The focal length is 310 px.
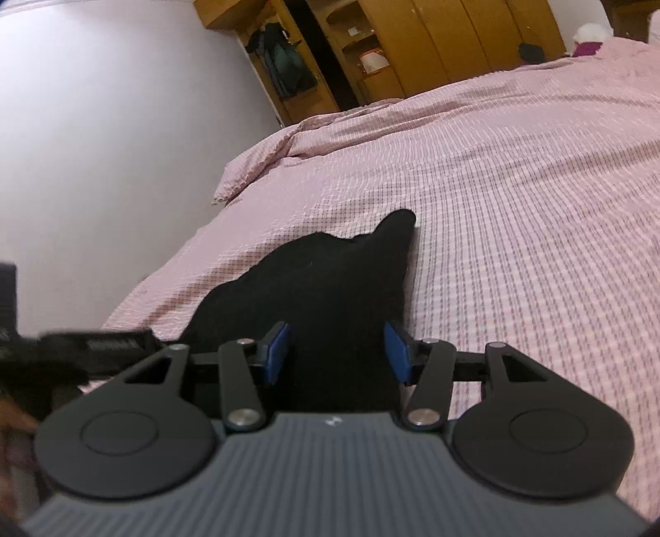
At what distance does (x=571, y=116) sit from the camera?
40.9cm

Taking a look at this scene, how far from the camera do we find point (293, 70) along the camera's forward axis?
2562 mm

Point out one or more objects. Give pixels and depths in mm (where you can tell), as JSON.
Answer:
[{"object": "wooden wardrobe", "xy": [453, 41], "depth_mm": 1985}, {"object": "white wall", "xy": [103, 124], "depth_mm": 1329}, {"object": "bedspread", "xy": [536, 206], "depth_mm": 263}, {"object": "black garment", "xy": [330, 281]}]

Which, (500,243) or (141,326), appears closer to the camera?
(500,243)

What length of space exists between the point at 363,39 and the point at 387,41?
1.211 ft

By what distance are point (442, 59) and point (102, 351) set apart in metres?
2.85

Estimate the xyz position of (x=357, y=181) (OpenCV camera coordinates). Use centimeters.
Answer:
(3.3, -14.5, 56.3)

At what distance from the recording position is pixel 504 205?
29.3 centimetres

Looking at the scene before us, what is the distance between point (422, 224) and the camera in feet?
1.11

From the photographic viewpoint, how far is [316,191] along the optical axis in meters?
0.64

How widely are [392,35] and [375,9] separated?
29.8 cm

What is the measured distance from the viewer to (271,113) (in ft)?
10.22

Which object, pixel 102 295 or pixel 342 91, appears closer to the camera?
pixel 102 295

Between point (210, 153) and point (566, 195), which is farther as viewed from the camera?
point (210, 153)

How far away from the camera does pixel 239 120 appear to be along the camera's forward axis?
2.60 meters

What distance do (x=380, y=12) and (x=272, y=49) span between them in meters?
1.13

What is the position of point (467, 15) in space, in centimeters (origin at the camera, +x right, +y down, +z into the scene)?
(108.0, -206.4, 179.7)

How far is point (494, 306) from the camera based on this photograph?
0.19 meters
